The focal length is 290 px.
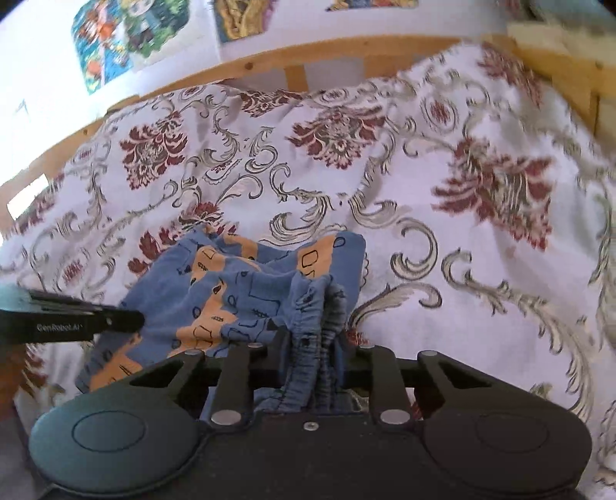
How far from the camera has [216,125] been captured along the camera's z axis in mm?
528

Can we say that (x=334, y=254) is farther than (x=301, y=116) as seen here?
No

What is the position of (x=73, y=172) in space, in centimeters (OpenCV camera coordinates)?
(-47.8, -18.9, 40.8)

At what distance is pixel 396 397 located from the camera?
0.063 metres

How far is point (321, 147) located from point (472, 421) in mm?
423

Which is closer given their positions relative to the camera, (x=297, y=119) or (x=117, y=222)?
(x=117, y=222)

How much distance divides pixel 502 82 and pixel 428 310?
1.385 ft

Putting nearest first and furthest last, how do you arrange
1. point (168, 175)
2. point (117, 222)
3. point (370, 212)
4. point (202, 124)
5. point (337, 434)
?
point (337, 434)
point (370, 212)
point (117, 222)
point (168, 175)
point (202, 124)

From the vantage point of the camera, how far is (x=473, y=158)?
0.301 m

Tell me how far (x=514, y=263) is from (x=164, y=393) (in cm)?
24.4

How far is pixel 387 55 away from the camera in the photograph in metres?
0.524

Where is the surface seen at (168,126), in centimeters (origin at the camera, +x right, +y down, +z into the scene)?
(-29.1, -28.2, 48.3)

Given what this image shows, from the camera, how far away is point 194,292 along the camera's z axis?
22.0cm

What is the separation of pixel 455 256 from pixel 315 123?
1.107 ft

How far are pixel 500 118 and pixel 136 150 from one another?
24.38 inches

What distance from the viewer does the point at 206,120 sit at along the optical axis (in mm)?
514

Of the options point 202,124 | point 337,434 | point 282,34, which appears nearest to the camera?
point 337,434

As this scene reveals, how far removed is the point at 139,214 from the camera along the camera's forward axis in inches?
15.96

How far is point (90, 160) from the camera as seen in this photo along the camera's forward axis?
1.418 feet

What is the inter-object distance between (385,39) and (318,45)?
157mm

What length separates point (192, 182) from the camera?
1.418ft

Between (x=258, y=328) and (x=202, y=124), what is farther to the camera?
(x=202, y=124)

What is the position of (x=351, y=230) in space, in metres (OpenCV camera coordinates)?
(0.039, -0.035, 0.279)
